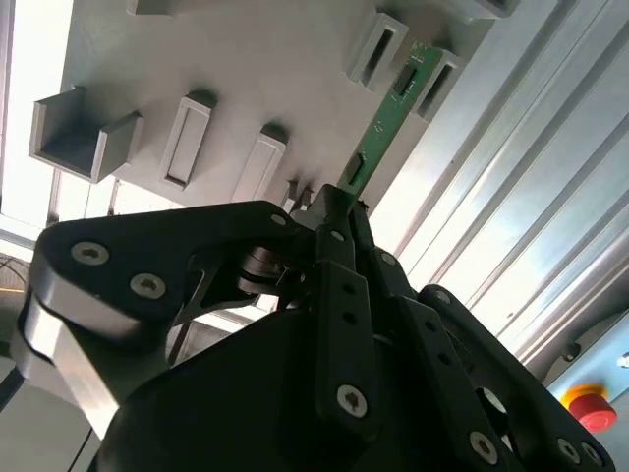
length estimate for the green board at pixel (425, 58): 6.2 centimeters.
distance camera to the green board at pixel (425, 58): 14.5 centimeters.
